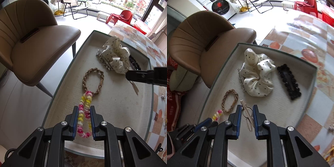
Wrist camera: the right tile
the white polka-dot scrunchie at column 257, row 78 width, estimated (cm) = 7.3
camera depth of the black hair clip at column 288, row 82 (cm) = 14.8
